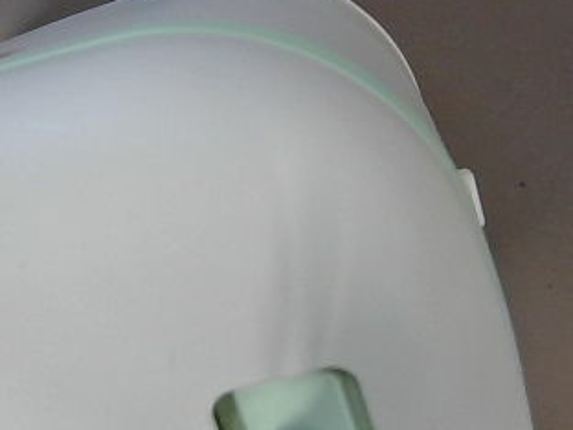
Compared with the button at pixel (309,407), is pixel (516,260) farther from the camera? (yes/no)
yes
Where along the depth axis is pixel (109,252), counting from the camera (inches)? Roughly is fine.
approximately 6 inches
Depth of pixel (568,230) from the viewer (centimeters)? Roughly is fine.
approximately 33 centimeters
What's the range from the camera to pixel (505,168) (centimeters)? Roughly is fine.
approximately 32 centimeters
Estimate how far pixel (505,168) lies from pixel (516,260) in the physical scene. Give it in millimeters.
approximately 38 millimeters
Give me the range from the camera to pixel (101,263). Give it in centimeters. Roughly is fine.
approximately 14 centimeters
